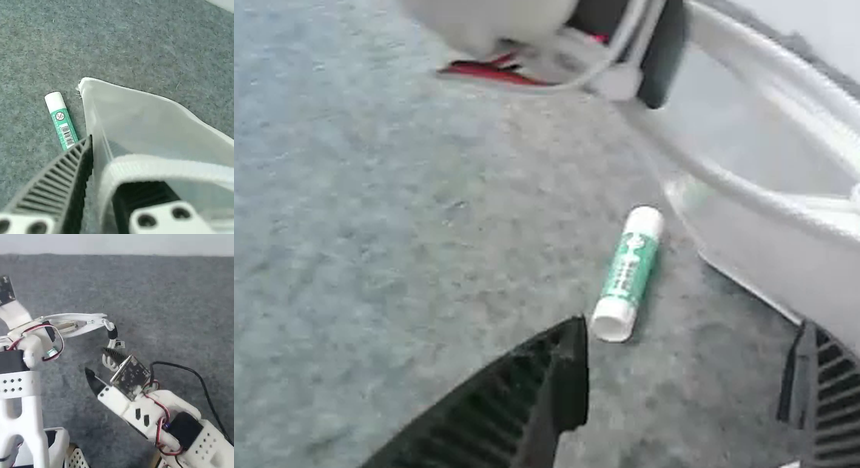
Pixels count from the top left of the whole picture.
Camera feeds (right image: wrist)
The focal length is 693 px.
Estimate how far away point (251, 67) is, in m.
0.473
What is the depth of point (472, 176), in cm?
42.3
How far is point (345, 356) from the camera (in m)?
0.319
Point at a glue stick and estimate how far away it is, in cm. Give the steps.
Location: (629, 269)
Edges: (609, 267), (648, 281)
Apparent size = sqrt((648 - 609)**2 + (281 - 267)**2) = 41 px
Actual size ~ 2.2 cm
Depth = focal length * actual size / apparent size = 693 * 2.2 / 41 = 37.2 cm
